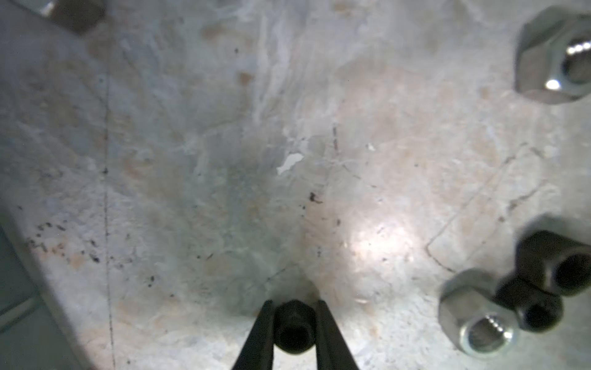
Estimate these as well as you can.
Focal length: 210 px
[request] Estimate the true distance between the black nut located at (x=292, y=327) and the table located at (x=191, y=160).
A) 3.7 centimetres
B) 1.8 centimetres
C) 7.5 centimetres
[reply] C
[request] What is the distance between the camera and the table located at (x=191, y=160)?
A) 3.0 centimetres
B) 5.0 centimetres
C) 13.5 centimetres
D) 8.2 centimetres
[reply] D
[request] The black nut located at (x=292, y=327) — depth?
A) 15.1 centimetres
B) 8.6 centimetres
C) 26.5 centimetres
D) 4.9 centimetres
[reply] B
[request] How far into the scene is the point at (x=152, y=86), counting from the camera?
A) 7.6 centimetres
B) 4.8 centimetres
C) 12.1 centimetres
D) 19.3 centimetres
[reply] A
